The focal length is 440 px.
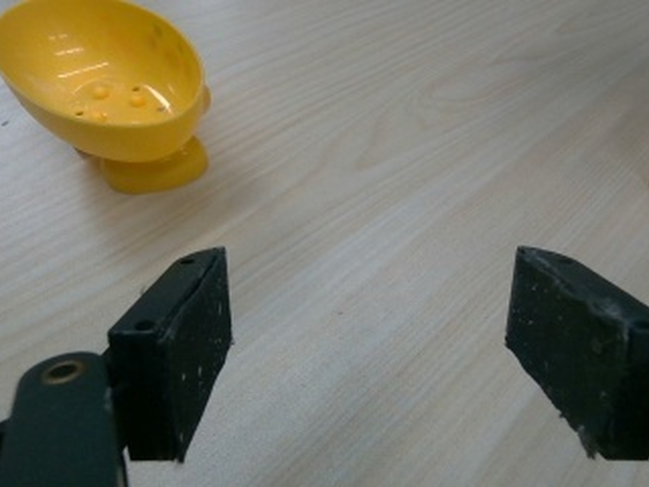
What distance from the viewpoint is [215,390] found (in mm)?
165

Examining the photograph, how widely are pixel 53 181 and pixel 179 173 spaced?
0.210 ft

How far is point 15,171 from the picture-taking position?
0.747 feet

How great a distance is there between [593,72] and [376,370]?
304 millimetres

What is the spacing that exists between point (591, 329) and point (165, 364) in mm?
69

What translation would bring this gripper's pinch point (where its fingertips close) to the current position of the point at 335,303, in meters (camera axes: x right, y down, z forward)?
(-0.007, 0.018, 0.078)

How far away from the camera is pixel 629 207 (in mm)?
240

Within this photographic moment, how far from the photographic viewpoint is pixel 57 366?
0.222 ft

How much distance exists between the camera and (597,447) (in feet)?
0.23

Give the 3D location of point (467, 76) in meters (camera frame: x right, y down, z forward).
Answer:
(0.103, -0.120, 0.313)

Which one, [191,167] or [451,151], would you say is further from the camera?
[451,151]

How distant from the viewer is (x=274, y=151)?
0.25 meters

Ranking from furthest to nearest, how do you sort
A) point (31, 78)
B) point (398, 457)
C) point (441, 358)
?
point (31, 78), point (441, 358), point (398, 457)

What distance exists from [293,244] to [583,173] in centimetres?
17.8

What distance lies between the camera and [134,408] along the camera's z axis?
0.07 m

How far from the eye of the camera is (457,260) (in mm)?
210

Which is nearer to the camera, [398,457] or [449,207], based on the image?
[398,457]

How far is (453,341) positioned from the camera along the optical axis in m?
0.18

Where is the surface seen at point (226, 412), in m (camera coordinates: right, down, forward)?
(-0.036, 0.061, 0.160)

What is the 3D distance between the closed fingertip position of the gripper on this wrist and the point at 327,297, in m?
0.08

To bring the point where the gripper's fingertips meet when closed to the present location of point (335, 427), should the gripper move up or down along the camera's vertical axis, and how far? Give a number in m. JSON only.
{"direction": "down", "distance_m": 0.059}

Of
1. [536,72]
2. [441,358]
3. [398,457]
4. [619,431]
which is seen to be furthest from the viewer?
[536,72]

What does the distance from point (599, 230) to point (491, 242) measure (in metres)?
0.06

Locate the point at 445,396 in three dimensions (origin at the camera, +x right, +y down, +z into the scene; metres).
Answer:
(0.047, 0.059, 0.168)

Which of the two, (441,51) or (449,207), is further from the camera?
(441,51)

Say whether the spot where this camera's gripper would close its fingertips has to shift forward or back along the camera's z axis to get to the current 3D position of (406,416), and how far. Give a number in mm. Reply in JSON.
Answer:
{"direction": "forward", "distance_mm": 50}

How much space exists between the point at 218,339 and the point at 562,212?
21.0 cm
